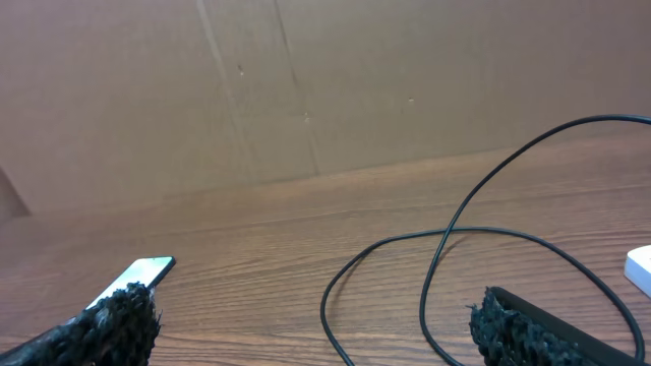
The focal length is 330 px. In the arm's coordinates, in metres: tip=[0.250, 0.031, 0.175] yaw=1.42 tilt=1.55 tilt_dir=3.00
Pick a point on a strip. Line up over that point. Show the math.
Strip: pixel (642, 266)
Where the gripper would land: below the picture
Gap right in the picture ≈ 0.230 m
Gap up in the picture ≈ 0.144 m
Picture right, in the arm's axes = (cos(yaw), sin(yaw)) = (cos(1.42), sin(1.42)) = (0.150, 0.989)
Picture up, in the arm's axes = (-sin(yaw), cos(yaw)) = (-0.989, 0.150)
Move = gap right * picture right + gap up * picture up = 0.230 * (0.150, 0.989) + 0.144 * (-0.989, 0.150) = (-0.108, 0.249) m
Target = tip + move = (0.250, 0.031) + (-0.108, 0.249) = (0.142, 0.280) m
Length of the move = sqrt((-0.108)^2 + 0.249^2) = 0.271 m
Lined up already (within 0.02 m)? 0.271 >= 0.02, so no
